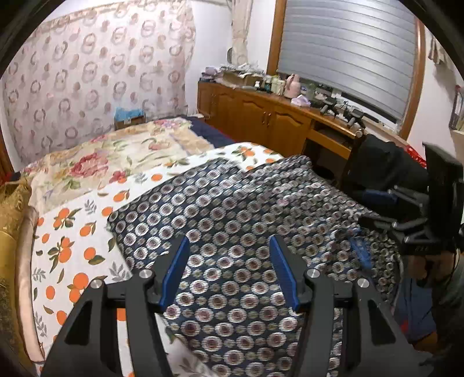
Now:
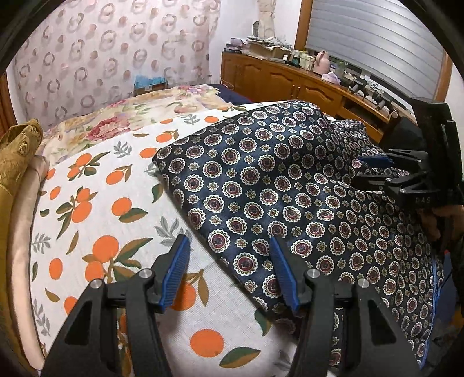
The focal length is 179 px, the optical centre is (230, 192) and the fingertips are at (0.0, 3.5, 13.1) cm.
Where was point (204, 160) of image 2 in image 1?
[137, 223]
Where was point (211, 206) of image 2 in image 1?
[139, 256]
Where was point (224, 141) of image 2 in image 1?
[150, 208]
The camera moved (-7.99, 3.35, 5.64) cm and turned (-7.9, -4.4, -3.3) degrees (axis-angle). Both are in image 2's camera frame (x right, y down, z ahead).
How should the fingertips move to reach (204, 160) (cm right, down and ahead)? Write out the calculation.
Match in image 1: (137, 223)
Lens distortion: too large to triangulate
Depth by eye ≈ 15.6 cm
Right of the camera = (x − centre x) × depth / focal length = (204 − 230) × 15.6 / 179 = -2.3 cm
Down from the camera = (y − centre y) × depth / focal length = (160 − 192) × 15.6 / 179 = -2.8 cm
Offset = (right, down, depth) − fingertips = (-2.3, -2.8, 15.6) − (0.0, 3.5, 13.1) = (-2.3, -6.3, 2.5) cm
Would closing now pinch that exact spot? no
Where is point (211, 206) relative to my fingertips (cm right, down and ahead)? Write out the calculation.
Match in image 1: (139, 256)
Lens distortion: too large to triangulate
Depth by eye ≈ 13.7 cm
Right of the camera = (x − centre x) × depth / focal length = (211 − 230) × 13.7 / 179 = -1.5 cm
Down from the camera = (y − centre y) × depth / focal length = (206 − 192) × 13.7 / 179 = 1.1 cm
Offset = (right, down, depth) − fingertips = (-1.5, 1.1, 13.7) − (0.0, 3.5, 13.1) = (-1.5, -2.4, 0.6) cm
Would closing now pinch that exact spot? no
